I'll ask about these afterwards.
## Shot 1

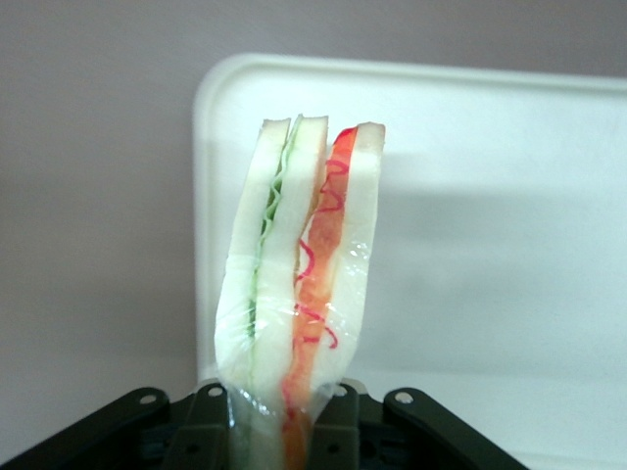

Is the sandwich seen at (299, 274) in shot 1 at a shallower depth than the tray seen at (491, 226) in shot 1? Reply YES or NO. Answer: YES
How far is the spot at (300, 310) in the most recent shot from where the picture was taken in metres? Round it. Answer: I'd say 0.11 m.
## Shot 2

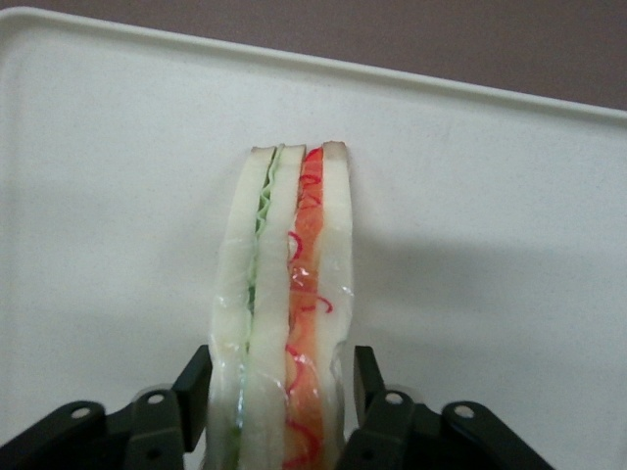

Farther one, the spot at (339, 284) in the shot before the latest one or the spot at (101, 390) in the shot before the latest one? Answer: the spot at (101, 390) in the shot before the latest one
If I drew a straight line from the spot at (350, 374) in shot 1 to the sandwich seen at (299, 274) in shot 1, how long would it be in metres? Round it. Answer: That's roughly 0.18 m.
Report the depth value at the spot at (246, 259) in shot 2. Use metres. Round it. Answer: The depth is 0.14 m.
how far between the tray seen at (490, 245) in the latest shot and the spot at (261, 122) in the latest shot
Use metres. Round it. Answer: Just about 0.13 m.
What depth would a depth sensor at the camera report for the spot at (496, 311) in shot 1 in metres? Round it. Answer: 0.24 m, roughly.
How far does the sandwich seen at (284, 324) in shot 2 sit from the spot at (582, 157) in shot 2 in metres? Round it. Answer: Approximately 0.17 m.
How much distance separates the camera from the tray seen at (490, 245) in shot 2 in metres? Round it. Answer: Maybe 0.19 m.
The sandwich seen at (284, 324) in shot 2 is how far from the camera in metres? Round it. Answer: About 0.13 m.
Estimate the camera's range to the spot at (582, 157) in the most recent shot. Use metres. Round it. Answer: Estimated at 0.18 m.
